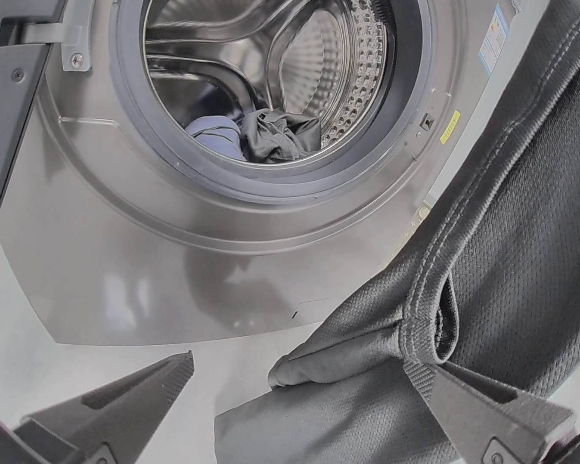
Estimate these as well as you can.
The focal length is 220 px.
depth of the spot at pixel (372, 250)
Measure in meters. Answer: 0.407
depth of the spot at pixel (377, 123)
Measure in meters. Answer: 0.282
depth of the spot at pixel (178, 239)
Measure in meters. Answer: 0.234
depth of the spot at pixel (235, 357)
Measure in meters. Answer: 0.386
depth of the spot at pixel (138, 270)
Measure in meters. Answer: 0.232
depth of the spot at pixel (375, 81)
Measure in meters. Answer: 0.283
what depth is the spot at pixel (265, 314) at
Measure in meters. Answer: 0.392
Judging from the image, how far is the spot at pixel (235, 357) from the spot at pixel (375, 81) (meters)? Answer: 0.527
